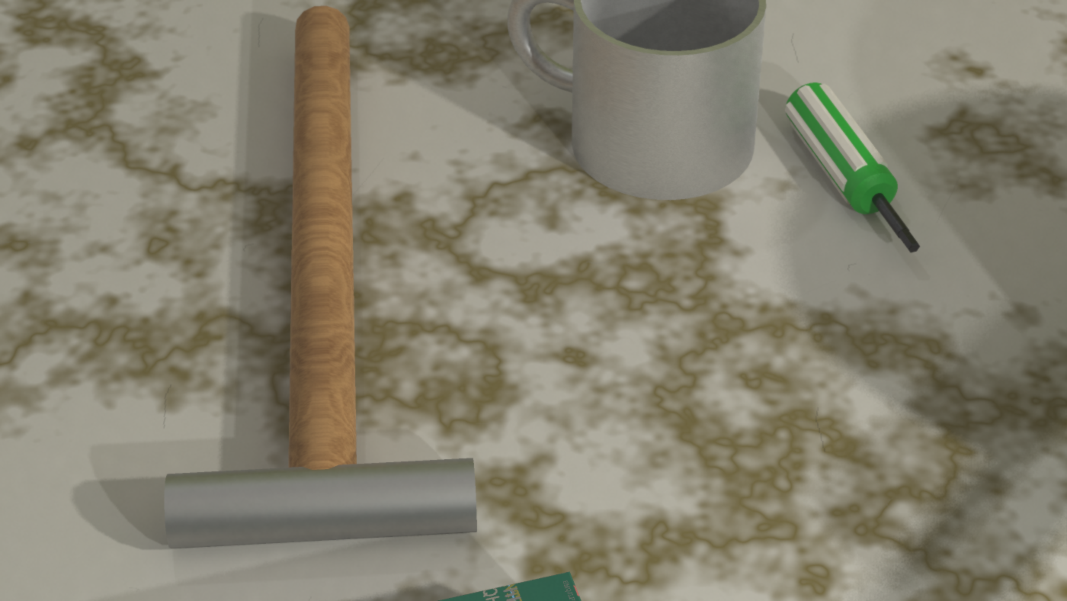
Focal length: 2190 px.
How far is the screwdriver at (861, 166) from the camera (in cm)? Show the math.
Physical size: about 2.3 cm
Endpoints: (834, 186), (879, 154)
Size in the image = sqrt((879 - 834)^2 + (186 - 154)^2) = 55 px
Depth = focal length * physical size / size in the image = 2190 * 2.3 / 55 = 91.6 cm
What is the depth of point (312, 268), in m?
0.866
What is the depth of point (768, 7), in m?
1.047
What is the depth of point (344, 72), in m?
0.973
